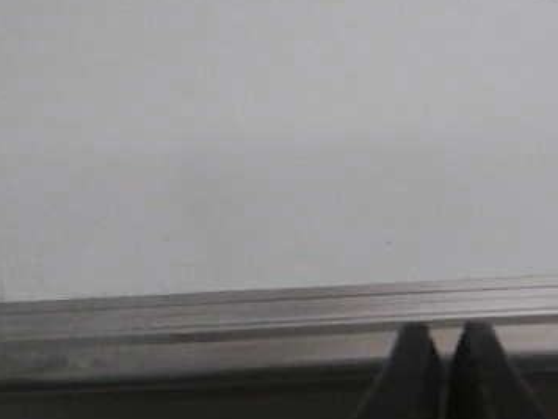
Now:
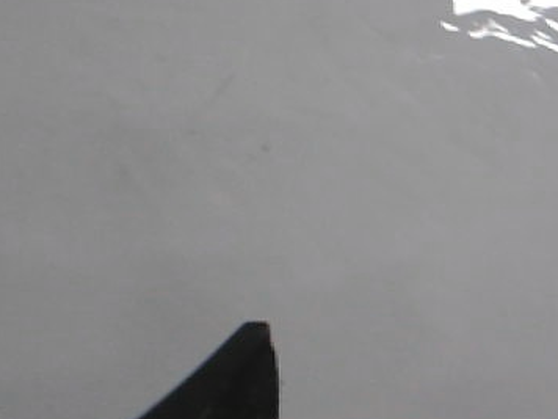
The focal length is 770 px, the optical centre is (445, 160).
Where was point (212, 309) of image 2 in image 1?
[257, 13]
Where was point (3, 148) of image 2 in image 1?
out of view
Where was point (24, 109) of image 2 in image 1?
out of view
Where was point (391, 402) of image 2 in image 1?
[447, 82]
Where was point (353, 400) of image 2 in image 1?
[408, 85]
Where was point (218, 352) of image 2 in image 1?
on the gripper
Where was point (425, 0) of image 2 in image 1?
out of view
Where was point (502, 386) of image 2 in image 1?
out of view
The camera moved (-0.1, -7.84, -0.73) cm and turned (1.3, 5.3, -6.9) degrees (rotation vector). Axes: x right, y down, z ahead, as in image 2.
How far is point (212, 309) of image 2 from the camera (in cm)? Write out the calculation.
Match in image 1: (257, 13)
Lens distortion: small
With the camera's turn undone = (257, 13) rotated by (-1.3, -5.3, 6.9) degrees = (199, 1)
Shift in y = 1 - 309 = -308 px
Pixels from centre = 1 - 160 = -159 px
Depth = (focal length * move down - pixels from centre * move ahead) / shift = (770 * (-7.84) - (-159) * (-0.73)) / (-308) = (-6036.8 - 116.07) / (-308) = -6152.87 / (-308) = 20.0 cm
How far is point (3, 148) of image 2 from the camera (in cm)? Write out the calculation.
Match in image 1: out of view, so can't triangulate
Estimated depth: about 20.4 cm
